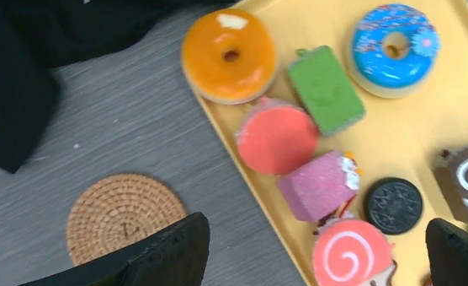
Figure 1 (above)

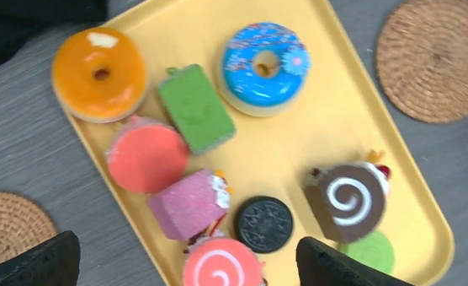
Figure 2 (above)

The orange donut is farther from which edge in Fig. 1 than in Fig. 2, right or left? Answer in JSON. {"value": "left"}
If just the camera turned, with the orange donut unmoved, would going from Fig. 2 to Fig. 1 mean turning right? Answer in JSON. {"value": "no"}
